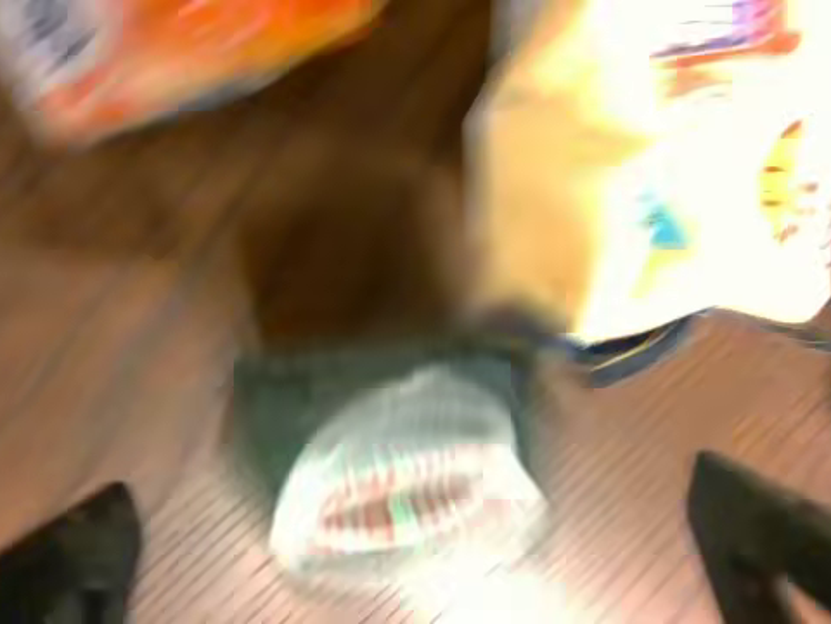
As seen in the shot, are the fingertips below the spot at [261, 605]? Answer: Nope.
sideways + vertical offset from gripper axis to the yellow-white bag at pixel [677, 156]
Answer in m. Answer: It's 0.060 meters right and 0.051 meters up.
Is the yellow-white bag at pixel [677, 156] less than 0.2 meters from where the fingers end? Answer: yep
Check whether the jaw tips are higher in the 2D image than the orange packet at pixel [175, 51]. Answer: Nope.
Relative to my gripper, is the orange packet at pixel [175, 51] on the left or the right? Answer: I'm going with left.
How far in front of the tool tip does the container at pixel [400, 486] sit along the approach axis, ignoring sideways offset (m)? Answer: 0.025 meters more.
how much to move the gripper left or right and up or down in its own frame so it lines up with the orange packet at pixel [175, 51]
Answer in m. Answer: It's 0.044 meters left and 0.072 meters up.
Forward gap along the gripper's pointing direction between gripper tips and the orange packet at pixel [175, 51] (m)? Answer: Around 0.052 meters to go.
